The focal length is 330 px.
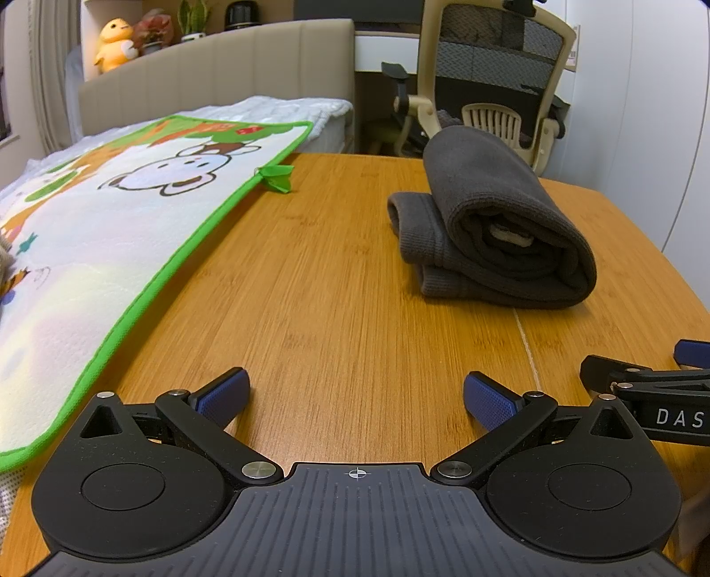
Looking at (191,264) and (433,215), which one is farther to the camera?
(191,264)

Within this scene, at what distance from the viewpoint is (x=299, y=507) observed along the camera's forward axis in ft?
0.166

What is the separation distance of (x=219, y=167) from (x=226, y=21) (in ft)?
5.426

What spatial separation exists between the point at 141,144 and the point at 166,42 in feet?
3.730

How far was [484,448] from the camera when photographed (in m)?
0.068

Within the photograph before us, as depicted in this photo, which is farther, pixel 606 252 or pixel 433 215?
pixel 606 252

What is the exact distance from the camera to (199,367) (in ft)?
0.522

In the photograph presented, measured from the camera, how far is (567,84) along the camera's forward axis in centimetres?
95.6

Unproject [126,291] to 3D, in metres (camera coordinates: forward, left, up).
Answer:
(0.180, 0.150, 0.001)

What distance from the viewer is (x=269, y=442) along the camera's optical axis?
5.14 inches

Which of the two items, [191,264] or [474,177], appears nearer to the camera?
[474,177]

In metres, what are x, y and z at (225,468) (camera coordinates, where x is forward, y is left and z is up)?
(0.060, 0.028, -0.038)

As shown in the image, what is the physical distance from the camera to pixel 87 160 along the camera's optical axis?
1.938ft

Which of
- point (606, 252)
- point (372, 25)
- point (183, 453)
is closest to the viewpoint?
point (183, 453)

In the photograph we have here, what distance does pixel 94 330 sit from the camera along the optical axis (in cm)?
15.3

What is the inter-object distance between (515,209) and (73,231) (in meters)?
0.395

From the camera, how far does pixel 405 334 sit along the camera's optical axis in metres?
0.182

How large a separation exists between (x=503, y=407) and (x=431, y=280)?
0.348 feet

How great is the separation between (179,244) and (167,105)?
136.1cm

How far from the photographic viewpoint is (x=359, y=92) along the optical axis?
4.133 ft

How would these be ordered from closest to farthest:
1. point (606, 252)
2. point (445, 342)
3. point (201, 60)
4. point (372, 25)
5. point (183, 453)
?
point (183, 453), point (445, 342), point (606, 252), point (201, 60), point (372, 25)

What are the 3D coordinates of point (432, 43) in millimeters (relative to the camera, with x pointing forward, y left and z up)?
(662, -196, 643)

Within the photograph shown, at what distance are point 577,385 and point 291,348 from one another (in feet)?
0.532
